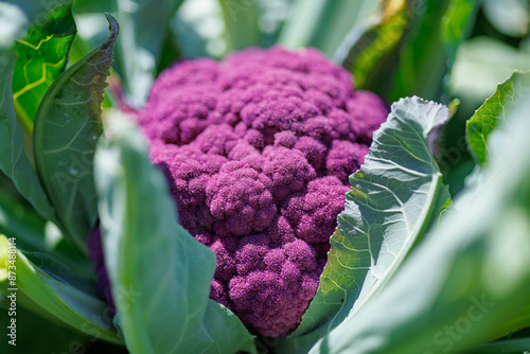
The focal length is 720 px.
Prompt: i need the depth for the purple floret
In mm, please. Leave out the unit.
Response: 384

Prompt: does the spot at pixel [70, 128] sit closer to the lens than the spot at pixel [124, 228] does
(yes/no)
Response: no

Prompt: What's the range from the camera to the green leaf @ [74, 138]? In mm, please. Leave out the unit.
Response: 391

Prompt: Determine whether the spot at pixel [297, 131] or the spot at pixel [417, 68] is closer to the camera.
Response: spot at pixel [297, 131]

Prompt: Give an estimate of the distance between the purple floret @ [261, 170] and the green leaf @ [74, 138]. In mm, please. Leave out the unit.
Response: 104

